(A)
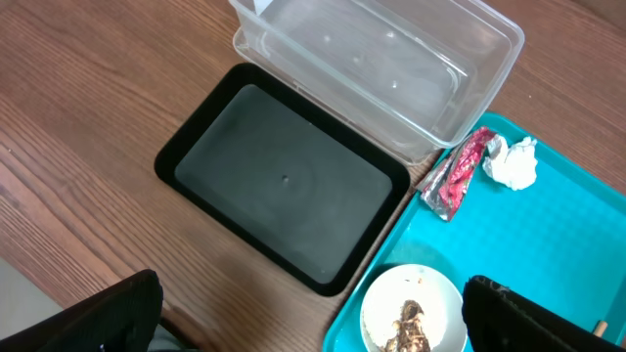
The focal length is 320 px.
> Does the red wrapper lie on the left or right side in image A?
Right.
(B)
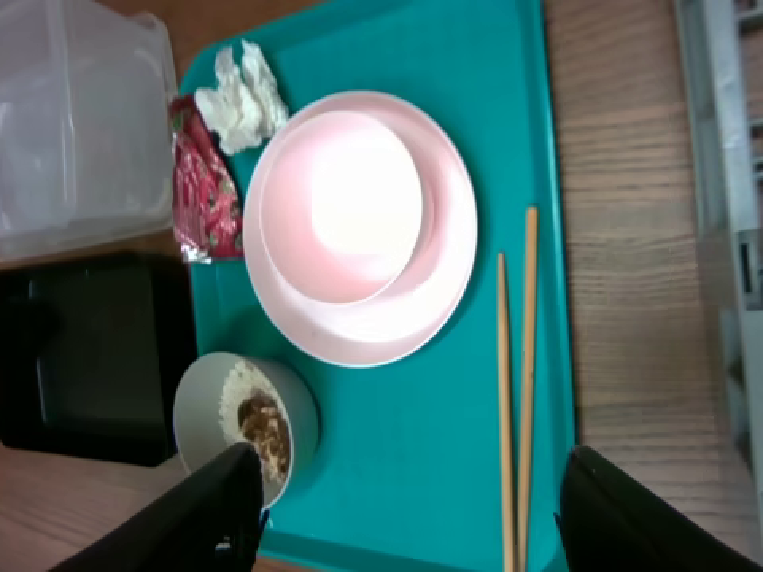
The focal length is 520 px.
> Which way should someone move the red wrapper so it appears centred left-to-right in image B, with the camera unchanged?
Right.
